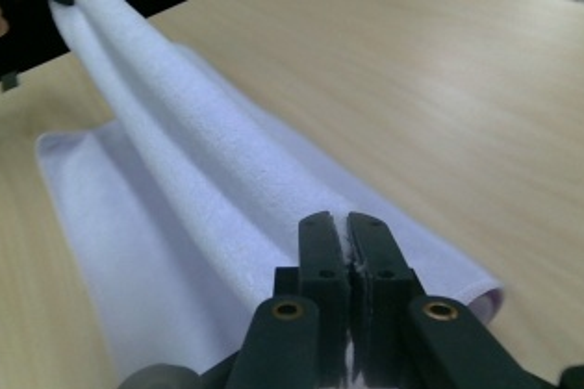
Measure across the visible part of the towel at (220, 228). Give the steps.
Actual size ≈ 22.6 cm
Edge pixels: (116, 367), (294, 130)
Size in pixels = √((294 - 116)² + (367 - 130)²) = 296 px
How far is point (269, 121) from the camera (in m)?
0.367
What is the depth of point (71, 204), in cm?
33.3
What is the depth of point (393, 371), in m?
0.080
